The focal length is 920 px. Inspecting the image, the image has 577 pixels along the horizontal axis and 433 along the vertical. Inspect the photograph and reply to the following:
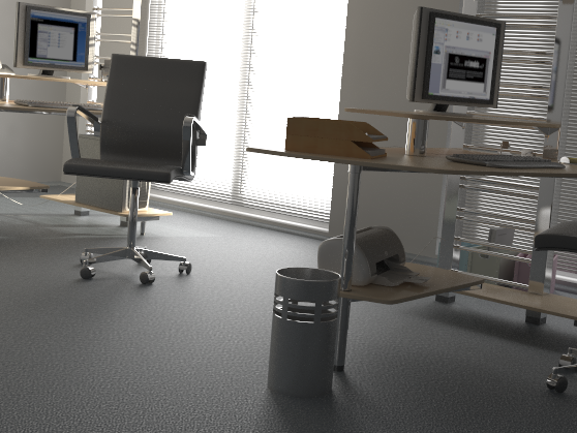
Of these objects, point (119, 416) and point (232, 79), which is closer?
point (119, 416)

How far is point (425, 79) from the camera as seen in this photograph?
3611 mm

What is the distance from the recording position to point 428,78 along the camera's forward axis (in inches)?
142

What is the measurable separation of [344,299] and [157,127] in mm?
1814

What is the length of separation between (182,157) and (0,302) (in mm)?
1038

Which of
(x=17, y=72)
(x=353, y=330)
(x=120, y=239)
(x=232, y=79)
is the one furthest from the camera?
(x=17, y=72)

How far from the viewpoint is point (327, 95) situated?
6.02 m

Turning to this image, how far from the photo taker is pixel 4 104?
4.93m

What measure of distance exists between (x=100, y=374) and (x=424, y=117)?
1.48 m

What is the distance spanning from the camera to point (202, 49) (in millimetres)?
6754

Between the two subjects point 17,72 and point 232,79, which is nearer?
point 232,79

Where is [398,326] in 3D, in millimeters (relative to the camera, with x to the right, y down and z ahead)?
(460, 457, 3826)

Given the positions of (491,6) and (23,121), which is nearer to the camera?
(491,6)

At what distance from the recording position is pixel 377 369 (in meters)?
3.21

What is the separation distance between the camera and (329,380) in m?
2.91

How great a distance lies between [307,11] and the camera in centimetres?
609

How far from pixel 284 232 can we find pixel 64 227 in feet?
4.58

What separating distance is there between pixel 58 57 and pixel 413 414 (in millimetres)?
3606

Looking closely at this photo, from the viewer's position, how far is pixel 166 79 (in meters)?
4.60

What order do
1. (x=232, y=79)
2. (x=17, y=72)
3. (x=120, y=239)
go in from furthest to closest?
(x=17, y=72)
(x=232, y=79)
(x=120, y=239)

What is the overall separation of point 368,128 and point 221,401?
3.67 feet

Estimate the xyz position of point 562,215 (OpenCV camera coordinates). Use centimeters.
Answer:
(148, -1, 489)

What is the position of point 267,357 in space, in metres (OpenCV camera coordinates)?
(-0.07, 0.49, 3.26)
